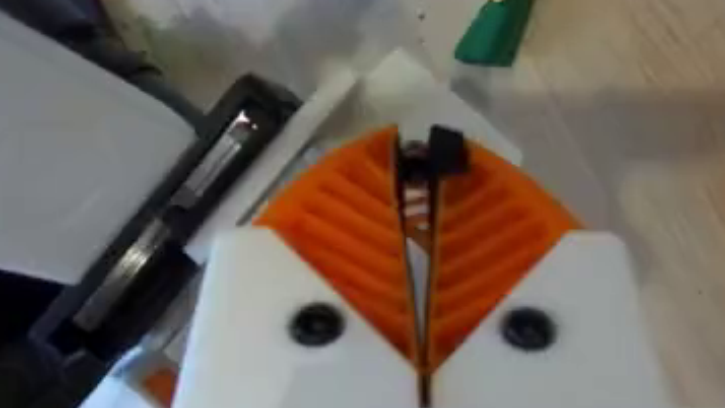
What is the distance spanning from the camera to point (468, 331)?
146mm

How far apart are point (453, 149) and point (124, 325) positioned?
4.58 inches

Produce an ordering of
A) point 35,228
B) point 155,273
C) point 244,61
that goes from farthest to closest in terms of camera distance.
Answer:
point 244,61
point 155,273
point 35,228

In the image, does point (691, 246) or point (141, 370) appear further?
point (691, 246)

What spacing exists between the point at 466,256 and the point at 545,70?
0.798 feet

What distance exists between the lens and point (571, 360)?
0.432 feet

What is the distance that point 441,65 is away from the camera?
1.276 ft

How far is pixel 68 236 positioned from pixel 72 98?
0.041 m

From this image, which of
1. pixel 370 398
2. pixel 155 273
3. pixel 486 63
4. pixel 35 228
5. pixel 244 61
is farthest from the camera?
pixel 244 61

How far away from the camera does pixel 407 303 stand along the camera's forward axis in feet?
0.495

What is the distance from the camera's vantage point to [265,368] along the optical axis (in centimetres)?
13.3

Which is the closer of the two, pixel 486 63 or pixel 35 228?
pixel 35 228

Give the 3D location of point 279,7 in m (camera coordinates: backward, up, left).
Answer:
(-0.402, 0.108, 0.045)

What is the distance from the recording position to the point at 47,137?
0.183m

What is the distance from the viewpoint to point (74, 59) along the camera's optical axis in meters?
0.179

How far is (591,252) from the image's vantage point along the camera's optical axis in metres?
0.156

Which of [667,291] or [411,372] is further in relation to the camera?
[667,291]

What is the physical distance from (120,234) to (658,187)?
0.273m

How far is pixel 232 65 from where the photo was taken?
41.2 centimetres

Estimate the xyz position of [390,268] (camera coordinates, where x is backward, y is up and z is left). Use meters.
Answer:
(-0.158, -0.014, -0.006)

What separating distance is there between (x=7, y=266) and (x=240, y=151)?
6.6 cm

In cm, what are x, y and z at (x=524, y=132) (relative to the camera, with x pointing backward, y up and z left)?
(-38.5, 3.7, -8.5)

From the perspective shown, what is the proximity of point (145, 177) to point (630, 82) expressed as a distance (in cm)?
26.1
